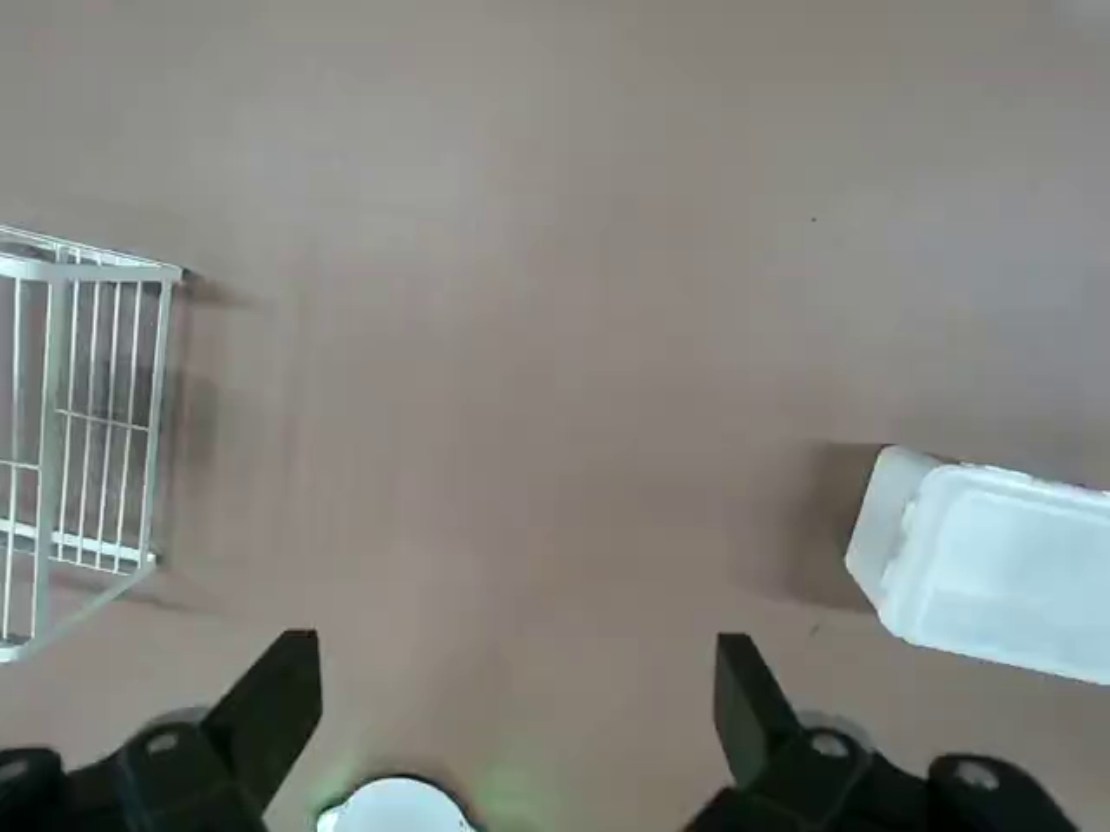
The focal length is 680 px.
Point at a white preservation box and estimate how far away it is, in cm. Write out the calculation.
Location: (980, 562)
Endpoints: (970, 656), (1009, 471)
Span in the image = sqrt((1009 - 970)^2 + (656 - 471)^2) = 189 px
Physical span ≈ 15.0 cm
Depth = focal length * physical span / span in the image = 680 * 15.0 / 189 = 54.0 cm
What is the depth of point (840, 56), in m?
0.57
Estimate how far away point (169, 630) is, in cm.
71.0
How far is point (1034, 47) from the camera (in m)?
0.56
